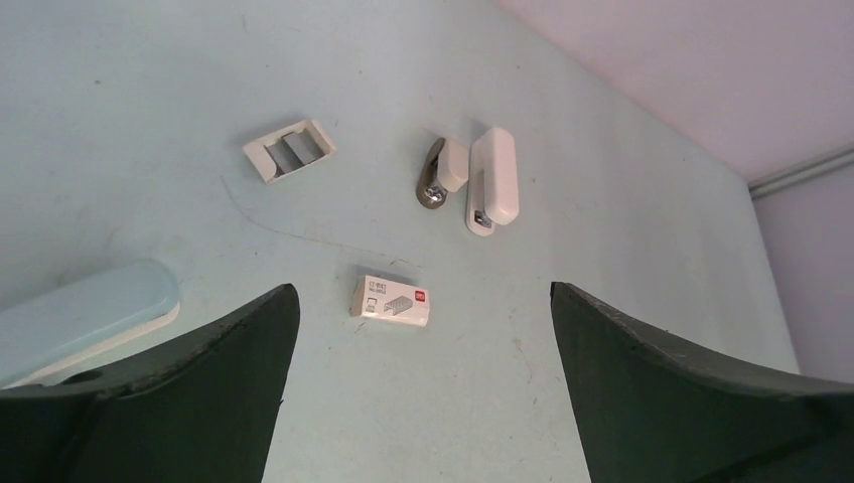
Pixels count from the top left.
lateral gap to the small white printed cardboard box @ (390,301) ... Left: 1 inch
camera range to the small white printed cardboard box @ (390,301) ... 12 inches
